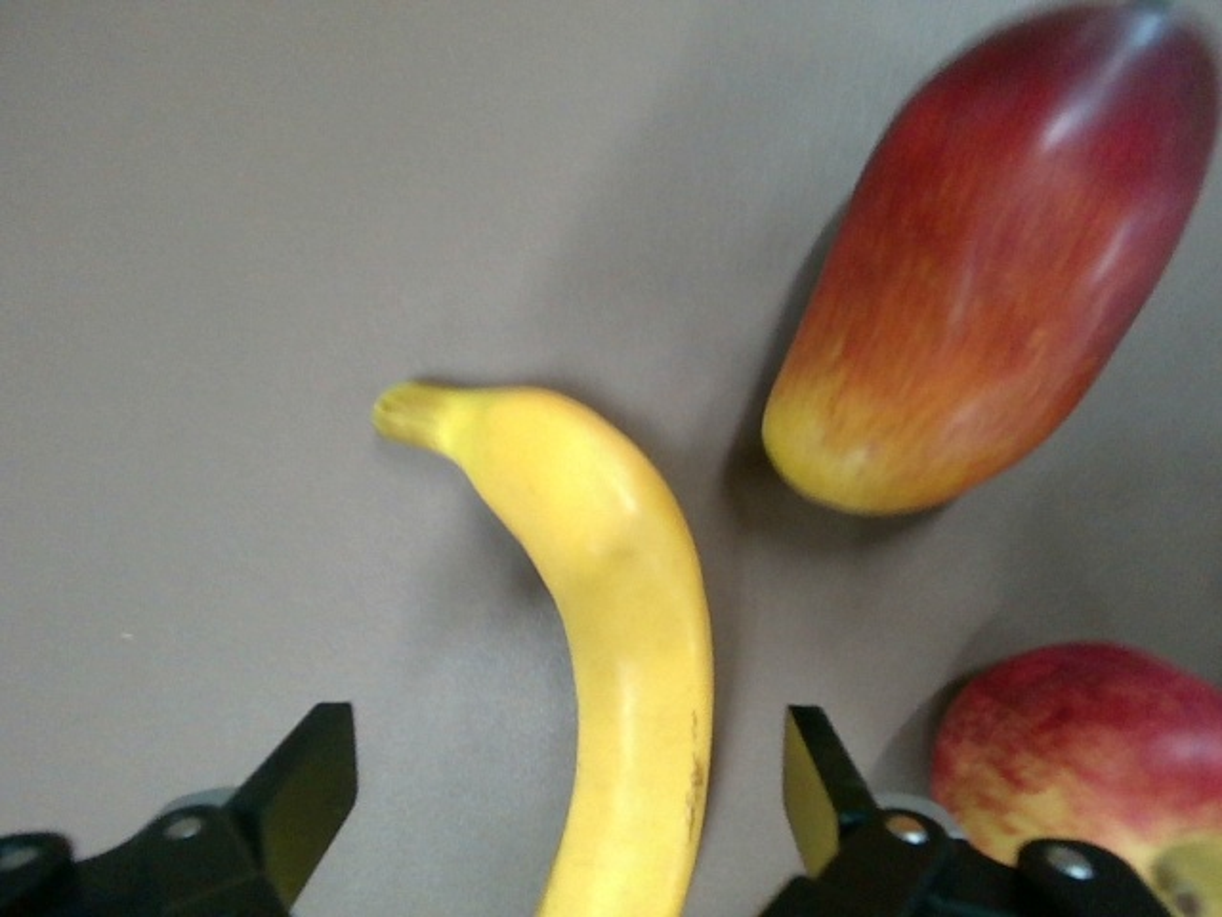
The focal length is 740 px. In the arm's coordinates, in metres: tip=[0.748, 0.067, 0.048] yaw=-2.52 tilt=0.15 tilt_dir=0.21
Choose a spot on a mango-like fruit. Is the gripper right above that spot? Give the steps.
Mango-like fruit: pixel (993, 268)
Spot straight below the gripper: (585, 717)
Gap right in the picture: about 0.086 m
Gap up in the picture: about 0.100 m
Picture right, in the arm's axes = (cos(yaw), sin(yaw)) = (cos(-2.52), sin(-2.52)) = (-0.813, -0.582)
Picture up, in the arm's axes = (-sin(yaw), cos(yaw)) = (0.582, -0.813)
Move = gap right * picture right + gap up * picture up = 0.086 * (-0.813, -0.582) + 0.100 * (0.582, -0.813) = (-0.012, -0.131) m
Target = tip + move = (0.748, 0.067) + (-0.012, -0.131) = (0.736, -0.064) m
Length of the move = sqrt((-0.012)^2 + (-0.131)^2) = 0.132 m
Lined up (within 0.02 m)? 0.132 >= 0.02, so no
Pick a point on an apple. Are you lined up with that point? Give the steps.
Apple: pixel (1079, 755)
Spot straight below the gripper: (585, 717)
Gap right in the picture: about 0.103 m
Gap up in the picture: about 0.005 m, after correcting for the viewing angle (in raw pixels, the point is below the landing spot)
Picture right, in the arm's axes = (cos(yaw), sin(yaw)) = (cos(-2.52), sin(-2.52)) = (-0.813, -0.582)
Picture up, in the arm's axes = (-sin(yaw), cos(yaw)) = (0.582, -0.813)
Move = gap right * picture right + gap up * picture up = 0.103 * (-0.813, -0.582) + 0.005 * (0.582, -0.813) = (-0.081, -0.064) m
Target = tip + move = (0.748, 0.067) + (-0.081, -0.064) = (0.667, 0.003) m
Length of the move = sqrt((-0.081)^2 + (-0.064)^2) = 0.103 m
Lined up (within 0.02 m)? 0.103 >= 0.02, so no
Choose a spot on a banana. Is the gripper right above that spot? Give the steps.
Banana: pixel (621, 633)
Spot straight below the gripper: (585, 717)
Gap right in the picture: about 0.009 m
Gap up in the picture: about 0.022 m
Picture right, in the arm's axes = (cos(yaw), sin(yaw)) = (cos(-2.52), sin(-2.52)) = (-0.813, -0.582)
Picture up, in the arm's axes = (-sin(yaw), cos(yaw)) = (0.582, -0.813)
Move = gap right * picture right + gap up * picture up = 0.009 * (-0.813, -0.582) + 0.022 * (0.582, -0.813) = (0.005, -0.023) m
Target = tip + move = (0.748, 0.067) + (0.005, -0.023) = (0.753, 0.044) m
Length of the move = sqrt(0.005^2 + (-0.023)^2) = 0.024 m
Lined up (within 0.02 m)? 0.024 >= 0.02, so no
